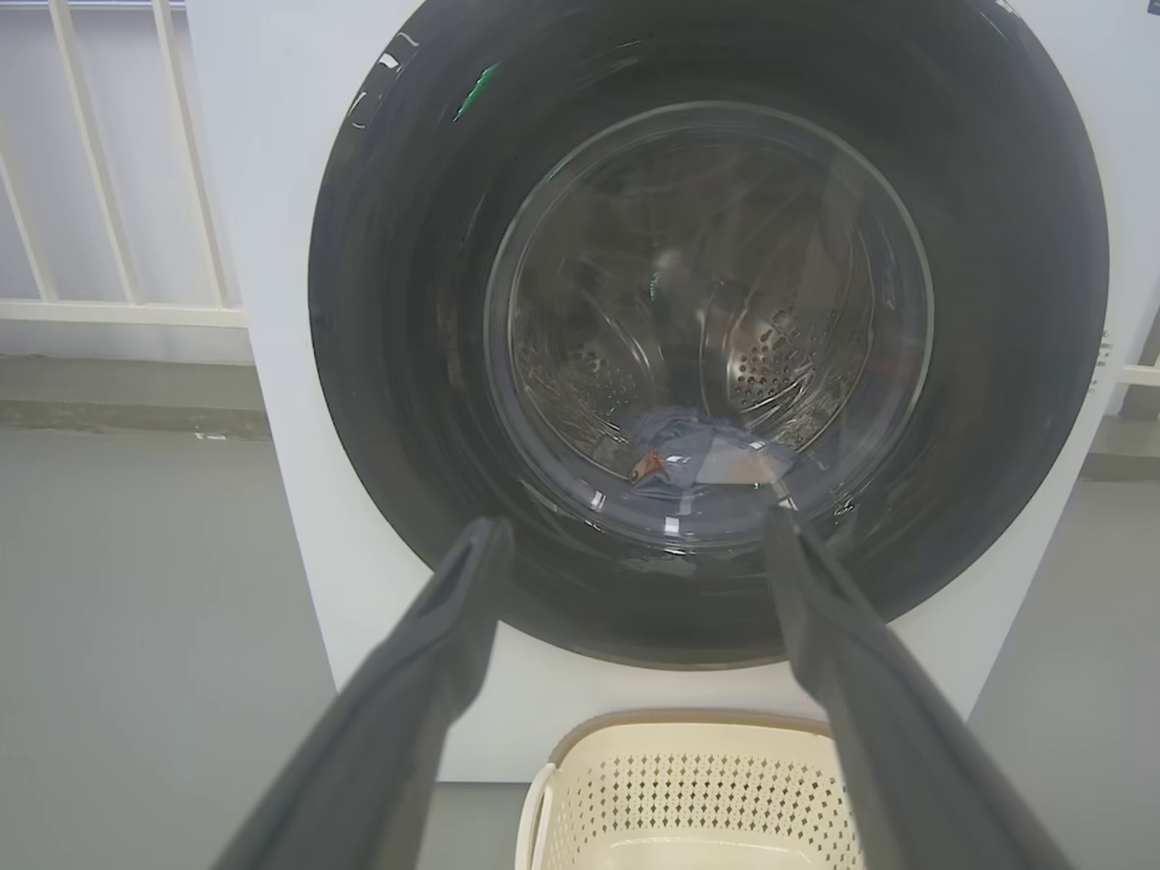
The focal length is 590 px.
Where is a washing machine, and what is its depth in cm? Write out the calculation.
Position in the image: (705, 261)
Endpoints: (264, 390), (1108, 390)
Span in pixels = 1108 - 264 = 844 px
Physical span: about 56.1 cm
Depth = focal length * physical span / span in pixels = 590 * 56.1 / 844 = 39.2 cm
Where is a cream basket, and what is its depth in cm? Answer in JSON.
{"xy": [694, 789], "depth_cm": 51.4}
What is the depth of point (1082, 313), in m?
0.336
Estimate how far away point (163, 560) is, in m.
0.788
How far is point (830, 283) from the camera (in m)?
0.386
